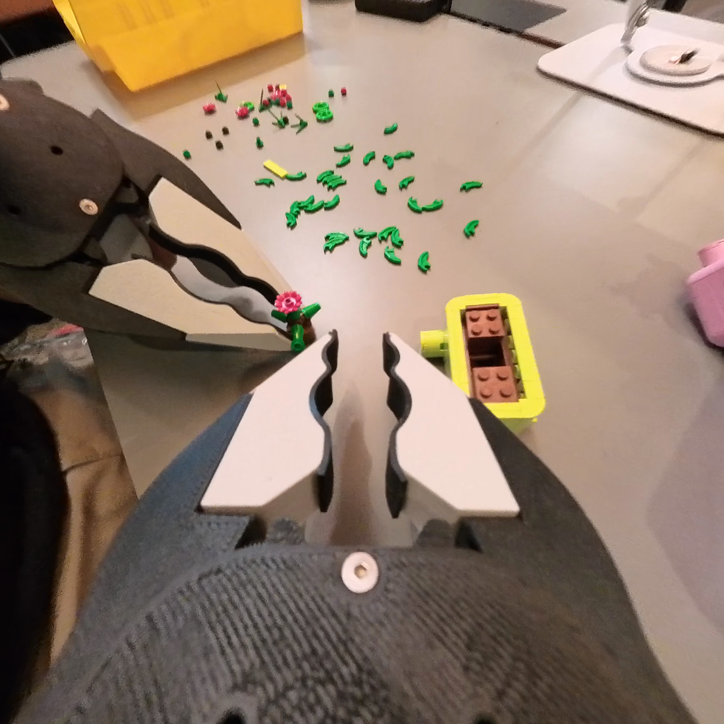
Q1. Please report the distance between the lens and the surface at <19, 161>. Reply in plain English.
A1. The camera depth at the surface at <19, 161> is 11.8 centimetres.

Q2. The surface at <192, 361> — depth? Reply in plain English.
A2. The camera's distance to the surface at <192, 361> comes out to 19.9 centimetres.

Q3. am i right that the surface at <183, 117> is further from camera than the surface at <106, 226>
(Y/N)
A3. Y.

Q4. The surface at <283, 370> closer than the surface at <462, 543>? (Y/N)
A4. N.

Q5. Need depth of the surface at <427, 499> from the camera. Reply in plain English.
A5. Judging by eye, the surface at <427, 499> is 6.8 centimetres from the camera.

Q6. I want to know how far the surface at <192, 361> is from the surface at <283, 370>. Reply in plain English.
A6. The estimated distance from the surface at <283, 370> to the surface at <192, 361> is 12.6 centimetres.

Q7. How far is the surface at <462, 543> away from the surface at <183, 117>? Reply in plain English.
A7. The surface at <462, 543> and the surface at <183, 117> sit about 49.8 centimetres from each other.

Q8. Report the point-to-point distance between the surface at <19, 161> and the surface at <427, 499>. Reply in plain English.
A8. The direct distance between the surface at <19, 161> and the surface at <427, 499> works out to 19.0 centimetres.

